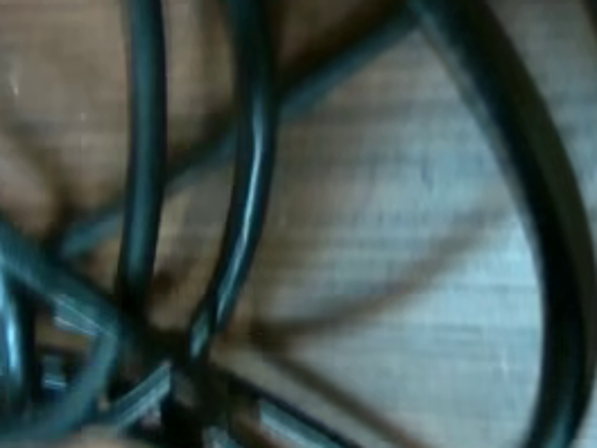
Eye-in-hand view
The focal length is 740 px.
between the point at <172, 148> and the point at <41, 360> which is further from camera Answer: the point at <41, 360>
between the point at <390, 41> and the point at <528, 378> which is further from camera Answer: the point at <528, 378>
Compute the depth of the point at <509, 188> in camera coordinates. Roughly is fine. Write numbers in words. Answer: nine centimetres
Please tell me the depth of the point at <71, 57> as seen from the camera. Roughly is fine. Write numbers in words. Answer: ten centimetres
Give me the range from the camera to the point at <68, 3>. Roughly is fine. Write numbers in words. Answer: ten centimetres
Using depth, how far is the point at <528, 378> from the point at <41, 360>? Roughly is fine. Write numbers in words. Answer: eight centimetres
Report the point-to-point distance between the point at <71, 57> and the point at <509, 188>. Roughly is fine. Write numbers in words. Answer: six centimetres
